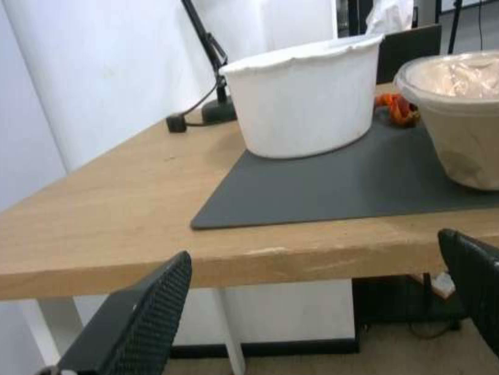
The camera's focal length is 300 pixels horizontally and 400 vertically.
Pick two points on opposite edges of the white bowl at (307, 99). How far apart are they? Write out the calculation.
True size ≈ 17.8 cm
Opposite edges: (238, 114), (375, 85)
Size in the image = √((375 - 238)² + (114 - 85)²) = 140 px
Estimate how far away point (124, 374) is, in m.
0.075
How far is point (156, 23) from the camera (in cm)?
77.9
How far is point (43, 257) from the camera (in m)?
0.283
